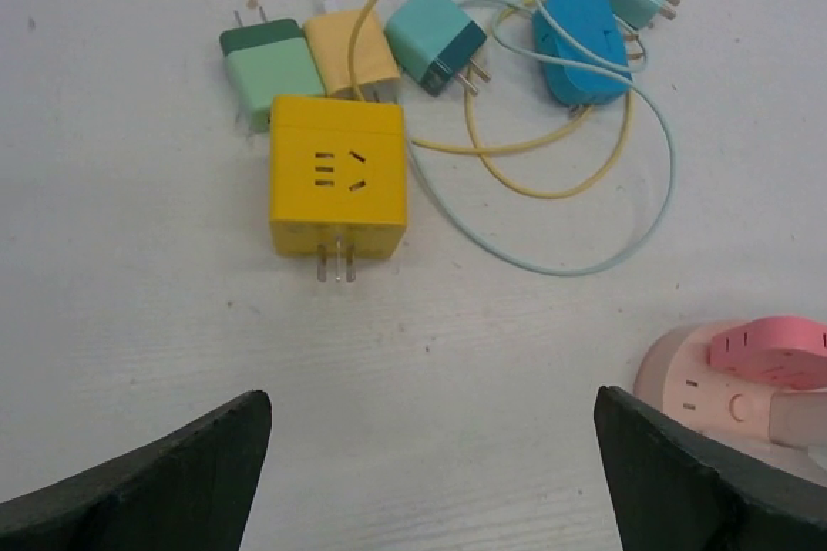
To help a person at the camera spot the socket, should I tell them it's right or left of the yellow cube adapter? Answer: right
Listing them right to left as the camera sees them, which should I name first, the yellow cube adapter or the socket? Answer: the socket
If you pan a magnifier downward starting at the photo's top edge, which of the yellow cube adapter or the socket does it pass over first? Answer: the yellow cube adapter
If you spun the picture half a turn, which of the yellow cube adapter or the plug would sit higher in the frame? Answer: the plug
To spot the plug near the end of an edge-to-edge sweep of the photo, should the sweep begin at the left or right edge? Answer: left
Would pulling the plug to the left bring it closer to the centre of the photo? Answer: yes
